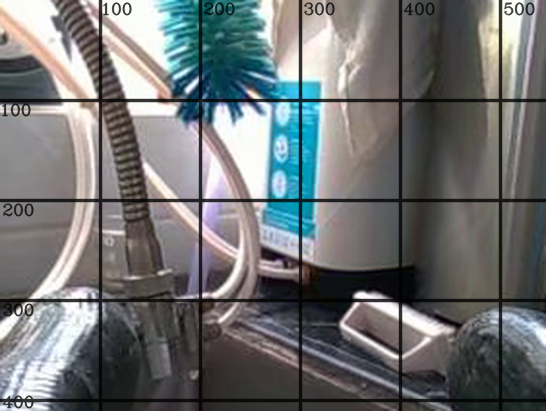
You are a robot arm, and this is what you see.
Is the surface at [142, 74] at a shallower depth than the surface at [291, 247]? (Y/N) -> Y
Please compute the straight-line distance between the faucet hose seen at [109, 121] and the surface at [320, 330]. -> ~19.0 centimeters
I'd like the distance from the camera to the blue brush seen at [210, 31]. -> ~41.3 centimeters
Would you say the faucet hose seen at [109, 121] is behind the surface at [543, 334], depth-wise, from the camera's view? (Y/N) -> Y
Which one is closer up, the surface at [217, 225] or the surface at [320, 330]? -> the surface at [320, 330]
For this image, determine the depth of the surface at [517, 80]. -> ~44.7 centimeters
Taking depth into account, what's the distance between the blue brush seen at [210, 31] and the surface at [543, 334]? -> ~34.9 centimeters
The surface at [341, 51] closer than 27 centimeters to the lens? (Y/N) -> N
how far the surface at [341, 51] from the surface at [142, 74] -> ~14.7 centimeters
